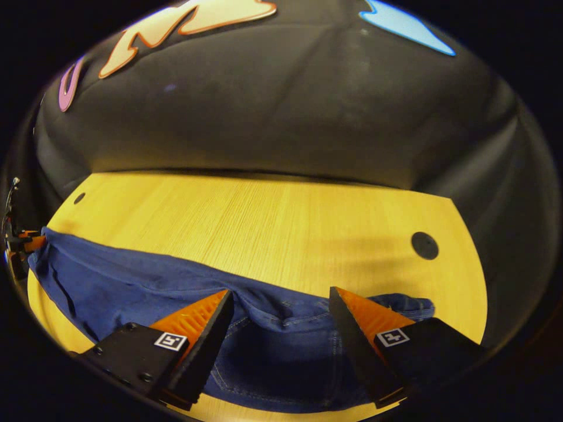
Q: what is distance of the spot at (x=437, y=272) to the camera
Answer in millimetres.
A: It's roughly 176 mm from the lens.
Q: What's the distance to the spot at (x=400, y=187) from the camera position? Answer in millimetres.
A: Its depth is about 308 mm.
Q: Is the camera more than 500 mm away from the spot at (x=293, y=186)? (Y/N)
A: N.
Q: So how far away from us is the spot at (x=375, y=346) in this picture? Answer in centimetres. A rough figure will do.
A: Depth: 6 cm.
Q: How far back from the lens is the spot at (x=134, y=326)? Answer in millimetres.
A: About 58 mm from the camera.
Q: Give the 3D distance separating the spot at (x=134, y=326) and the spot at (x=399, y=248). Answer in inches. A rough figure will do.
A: Just about 11 in.
